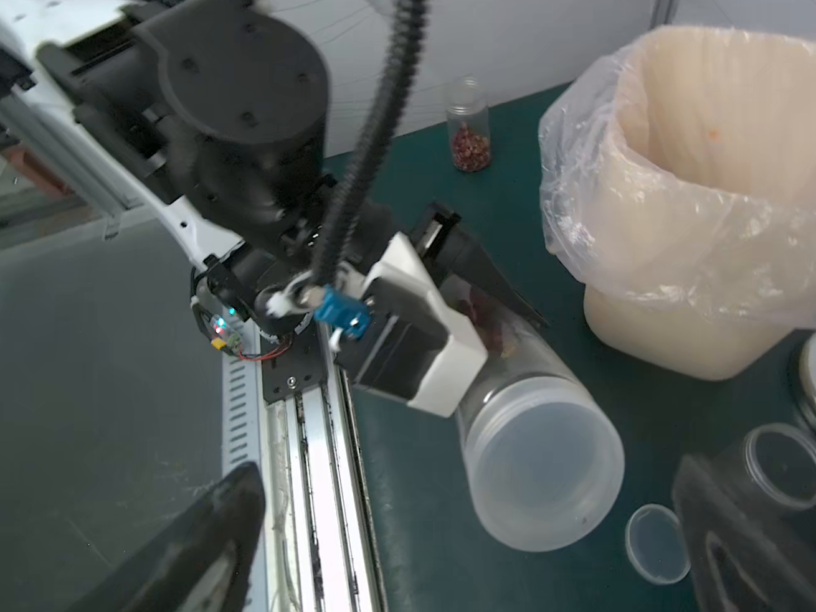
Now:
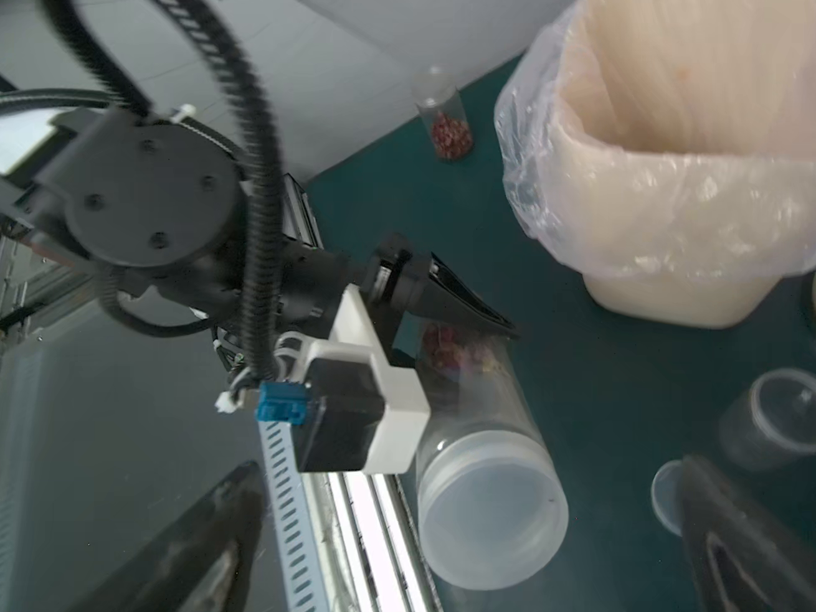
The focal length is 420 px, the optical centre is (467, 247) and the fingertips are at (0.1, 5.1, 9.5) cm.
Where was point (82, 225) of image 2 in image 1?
[174, 82]
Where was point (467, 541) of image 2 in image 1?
[515, 492]
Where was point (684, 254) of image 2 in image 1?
[711, 289]
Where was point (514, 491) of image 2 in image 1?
[572, 442]
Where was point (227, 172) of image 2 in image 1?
[320, 77]
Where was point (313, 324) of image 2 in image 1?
[354, 265]
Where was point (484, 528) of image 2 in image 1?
[534, 480]
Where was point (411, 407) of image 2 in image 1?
[471, 345]
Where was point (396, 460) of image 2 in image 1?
[445, 400]
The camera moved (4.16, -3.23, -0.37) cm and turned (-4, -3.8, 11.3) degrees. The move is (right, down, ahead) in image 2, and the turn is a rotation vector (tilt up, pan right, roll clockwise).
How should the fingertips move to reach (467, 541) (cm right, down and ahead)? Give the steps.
Same point in image 1: (515, 492)
Lens distortion: small
Corrected for the turn = (515, 492) rotated by (4, 3.8, -11.3) degrees = (584, 441)
Shift in x = 584 - 467 = 117 px
Pixels from centre = 584 - 467 = 117 px
Depth = (focal length * move right - pixels from centre * move ahead) / shift = (420 * 4.16 - 117 * (-0.37)) / 117 = (1747.2 - (-43.29)) / 117 = 1790.49 / 117 = 15.3 cm
Right of the camera ~ 0.0 cm
Down from the camera ~ 10.0 cm
Offset = (right, down, depth) - fingertips = (0.0, 10.0, 15.3) - (0.1, 5.1, 9.5) = (-0.1, 4.9, 5.8) cm
Would the fingertips close on that exact spot? no
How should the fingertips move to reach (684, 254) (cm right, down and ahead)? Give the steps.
Same point in image 1: (711, 289)
Lens distortion: small
Corrected for the turn = (711, 289) rotated by (4, 3.8, -11.3) degrees = (750, 207)
Shift in x = 750 - 684 = 66 px
Pixels from centre = 750 - 467 = 283 px
Depth = (focal length * move right - pixels from centre * move ahead) / shift = (420 * 4.16 - 283 * (-0.37)) / 66 = (1747.2 - (-104.71)) / 66 = 1851.91 / 66 = 28.1 cm
Right of the camera = (x - centre x) * depth / focal length = (684 - 467) * 28.1 / 420 = 14.5 cm
Down from the camera = (y - centre y) * depth / focal length = (254 - 247) * 28.1 / 420 = 0.5 cm
Offset = (right, down, depth) - fingertips = (14.5, 0.5, 28.1) - (0.1, 5.1, 9.5) = (14.4, -4.6, 18.6) cm
Would the fingertips close on that exact spot? no
